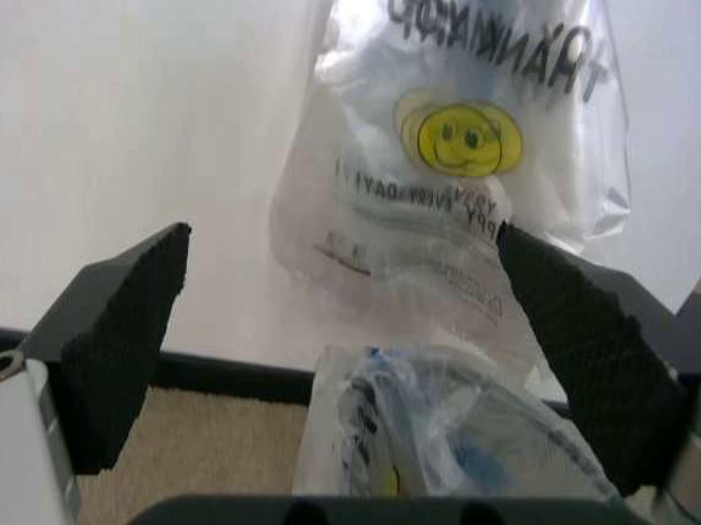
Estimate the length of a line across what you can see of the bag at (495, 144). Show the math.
True size ≈ 30.7 cm
Edge pixels: (307, 100), (628, 176)
Size in the image = √((628 - 307)² + (176 - 100)²) = 330 px
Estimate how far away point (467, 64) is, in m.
0.40
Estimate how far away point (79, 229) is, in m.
0.46
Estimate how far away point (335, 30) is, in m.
0.38
